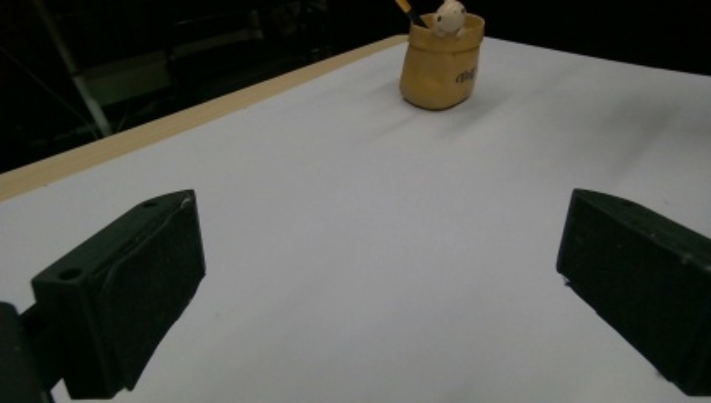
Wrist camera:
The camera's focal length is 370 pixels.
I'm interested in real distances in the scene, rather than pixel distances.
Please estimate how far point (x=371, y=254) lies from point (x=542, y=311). It's about 10.2 centimeters.
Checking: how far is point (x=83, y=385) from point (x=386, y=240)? It's about 19.4 centimeters.
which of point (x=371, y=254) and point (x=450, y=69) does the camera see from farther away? Point (x=450, y=69) is deeper.
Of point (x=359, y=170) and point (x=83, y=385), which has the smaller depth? Closer: point (x=83, y=385)
